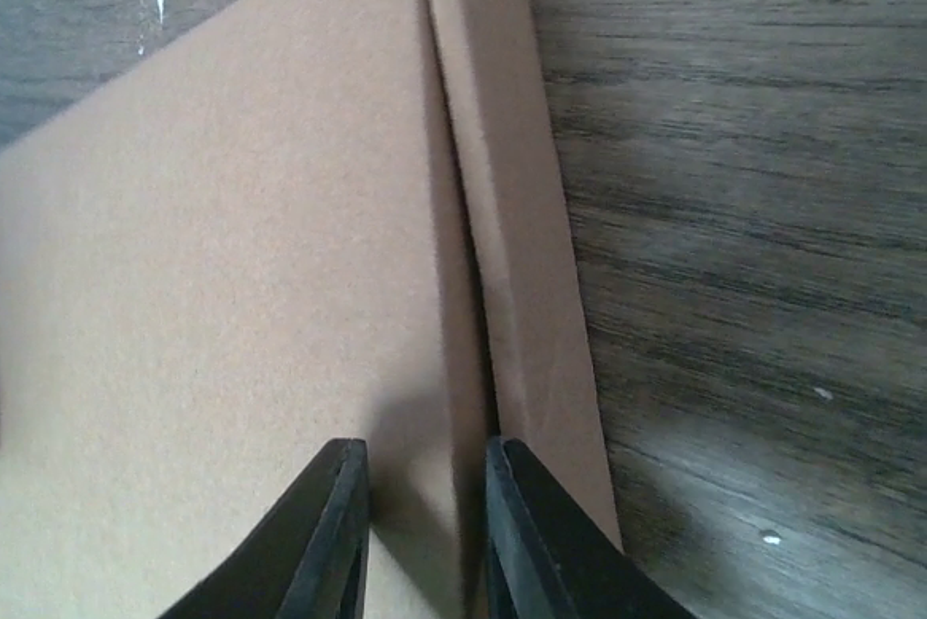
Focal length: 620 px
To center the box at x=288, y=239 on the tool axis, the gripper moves 0.025 m left and 0.026 m up.
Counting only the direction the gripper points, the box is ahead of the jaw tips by 0.030 m.
